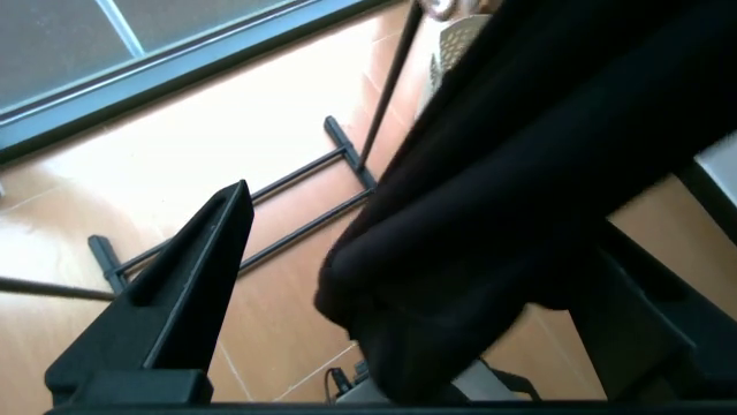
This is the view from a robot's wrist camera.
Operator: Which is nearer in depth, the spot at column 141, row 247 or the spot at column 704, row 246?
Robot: spot at column 141, row 247
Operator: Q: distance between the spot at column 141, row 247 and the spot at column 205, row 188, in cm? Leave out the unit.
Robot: 23.1
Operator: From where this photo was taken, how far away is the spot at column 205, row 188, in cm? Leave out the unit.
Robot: 108.9
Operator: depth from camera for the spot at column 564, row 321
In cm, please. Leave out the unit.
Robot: 112.6
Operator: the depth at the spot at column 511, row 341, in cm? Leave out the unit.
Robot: 108.9
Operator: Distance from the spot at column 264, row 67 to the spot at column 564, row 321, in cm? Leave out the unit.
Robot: 123.7
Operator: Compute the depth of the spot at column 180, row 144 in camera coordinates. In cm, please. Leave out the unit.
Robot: 111.5
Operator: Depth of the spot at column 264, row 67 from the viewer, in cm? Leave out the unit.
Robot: 123.4
